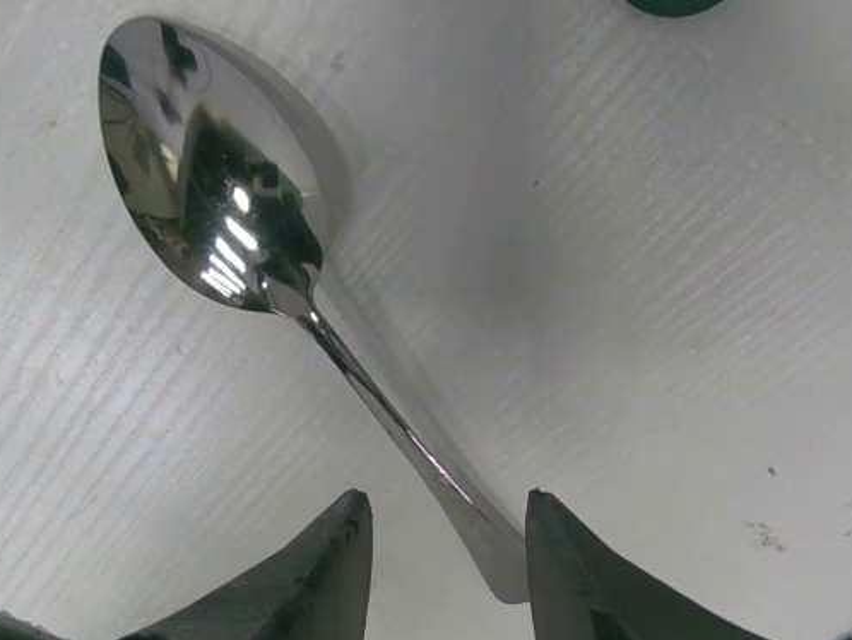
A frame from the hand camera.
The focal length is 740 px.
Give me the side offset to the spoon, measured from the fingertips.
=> 0.043 m to the left
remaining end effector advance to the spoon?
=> 0.040 m
